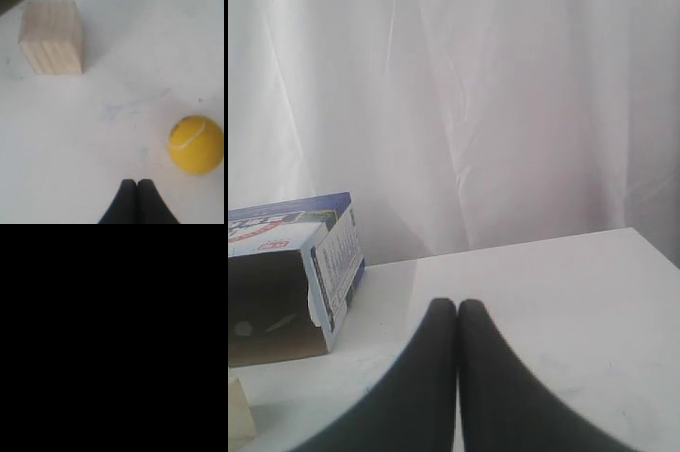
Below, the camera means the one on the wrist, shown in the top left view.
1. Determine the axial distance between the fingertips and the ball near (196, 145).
The ball near (196, 145) is 5.9in ahead.
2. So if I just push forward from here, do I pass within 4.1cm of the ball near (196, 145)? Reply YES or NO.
NO.
